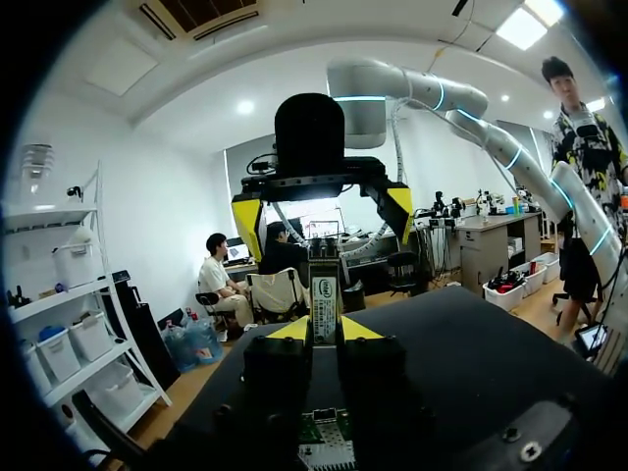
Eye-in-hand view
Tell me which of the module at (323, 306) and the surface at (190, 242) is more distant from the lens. Farther: the surface at (190, 242)
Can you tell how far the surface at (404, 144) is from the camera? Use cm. The surface at (404, 144) sits about 275.0 cm away.
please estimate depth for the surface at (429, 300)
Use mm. Close to 514 mm.
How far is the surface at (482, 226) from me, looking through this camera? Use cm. The depth is 145.9 cm.
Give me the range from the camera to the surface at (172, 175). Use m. The camera is 2.060 m from the surface at (172, 175).
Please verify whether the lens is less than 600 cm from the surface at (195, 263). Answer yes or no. Yes.
